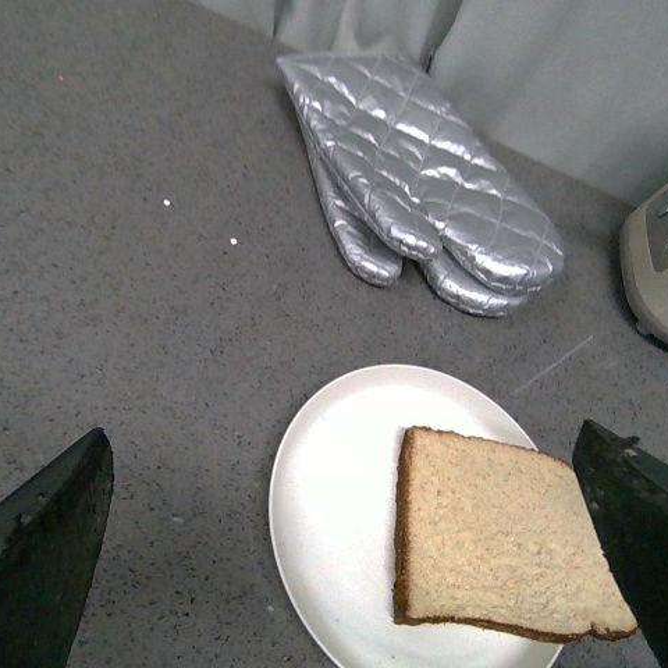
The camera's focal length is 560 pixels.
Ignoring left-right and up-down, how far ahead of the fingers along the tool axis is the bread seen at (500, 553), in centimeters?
about 12.8 centimeters
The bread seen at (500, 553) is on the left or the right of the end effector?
right
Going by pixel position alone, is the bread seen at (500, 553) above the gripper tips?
no
